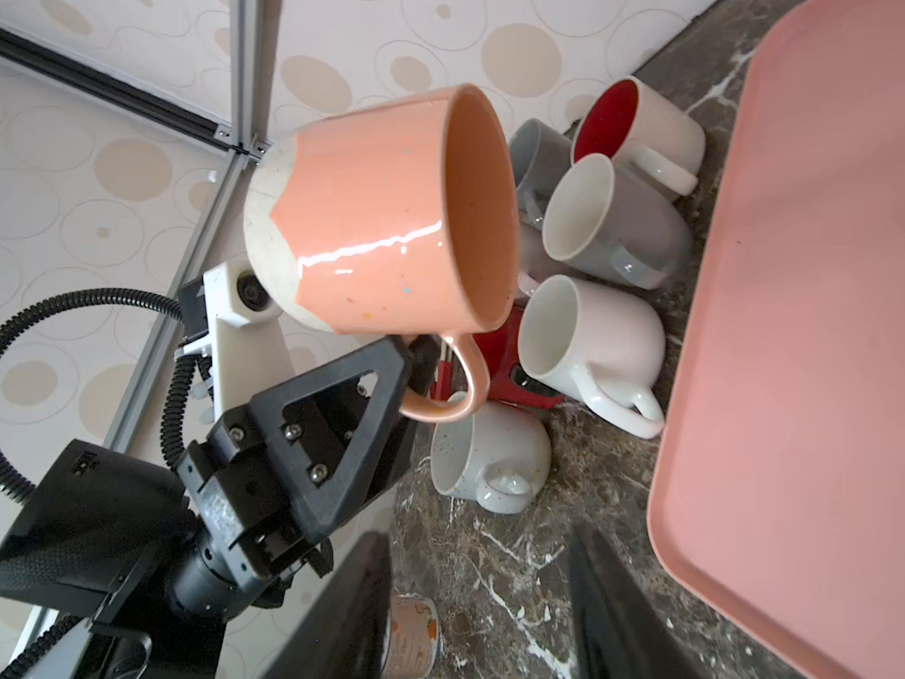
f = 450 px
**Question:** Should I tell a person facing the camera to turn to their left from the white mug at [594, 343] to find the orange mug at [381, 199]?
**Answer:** no

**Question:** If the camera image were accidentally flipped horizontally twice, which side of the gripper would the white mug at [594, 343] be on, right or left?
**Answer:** right

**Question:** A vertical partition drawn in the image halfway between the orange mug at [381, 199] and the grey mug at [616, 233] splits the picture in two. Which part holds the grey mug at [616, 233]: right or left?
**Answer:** right

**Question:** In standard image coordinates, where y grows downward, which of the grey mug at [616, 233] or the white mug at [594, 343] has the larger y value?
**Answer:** the white mug

